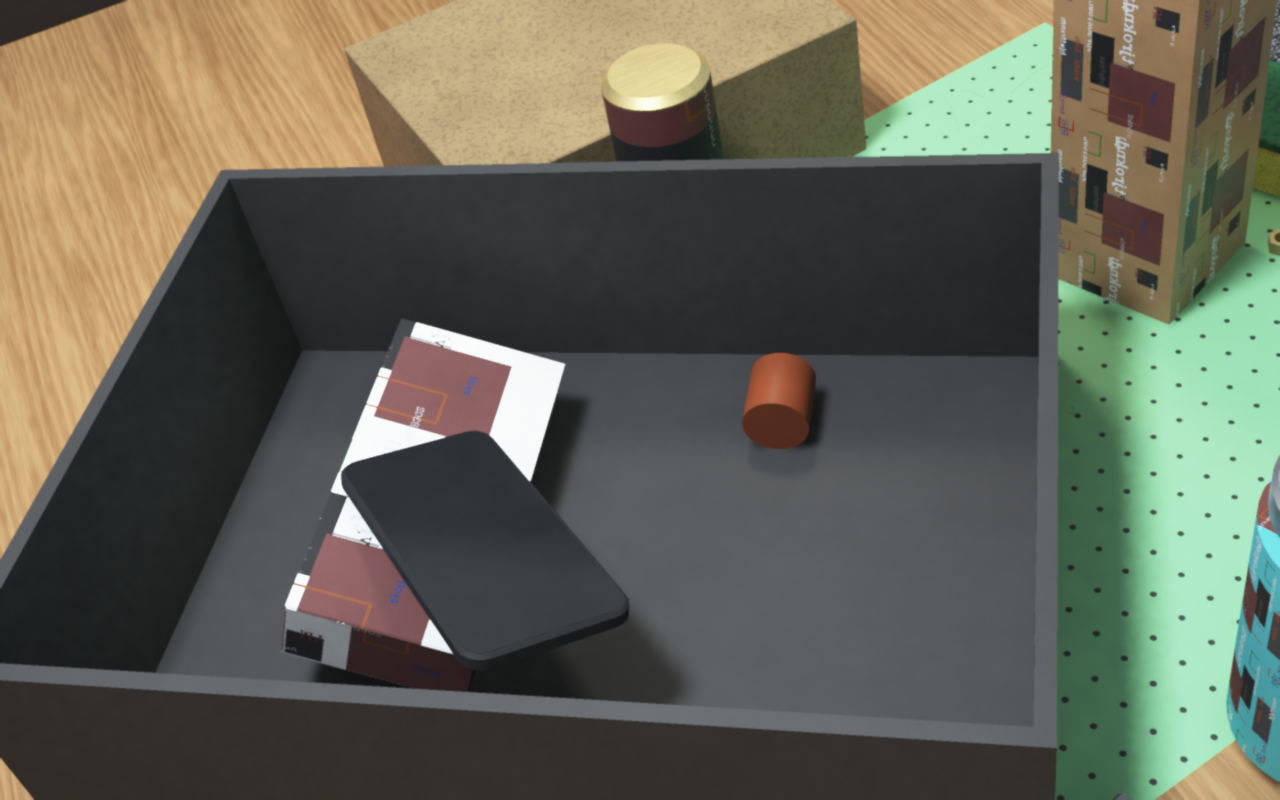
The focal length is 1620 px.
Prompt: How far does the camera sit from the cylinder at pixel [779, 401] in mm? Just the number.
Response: 745

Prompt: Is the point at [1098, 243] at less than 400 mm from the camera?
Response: No

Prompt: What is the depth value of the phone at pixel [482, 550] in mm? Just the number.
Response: 654

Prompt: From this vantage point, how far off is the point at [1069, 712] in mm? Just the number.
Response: 645

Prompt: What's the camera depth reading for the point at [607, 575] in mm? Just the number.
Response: 641

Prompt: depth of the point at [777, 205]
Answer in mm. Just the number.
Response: 742

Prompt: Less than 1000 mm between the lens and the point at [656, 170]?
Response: Yes

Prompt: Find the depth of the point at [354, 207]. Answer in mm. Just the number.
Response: 790

